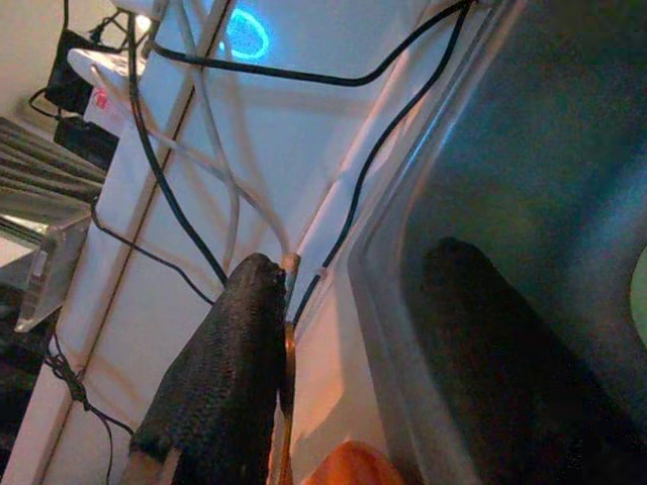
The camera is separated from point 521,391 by 6 centimetres.
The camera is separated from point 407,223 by 31 centimetres.
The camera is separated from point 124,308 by 44 centimetres.
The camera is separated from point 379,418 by 20 centimetres.
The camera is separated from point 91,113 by 42 centimetres.
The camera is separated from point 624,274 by 30 centimetres.
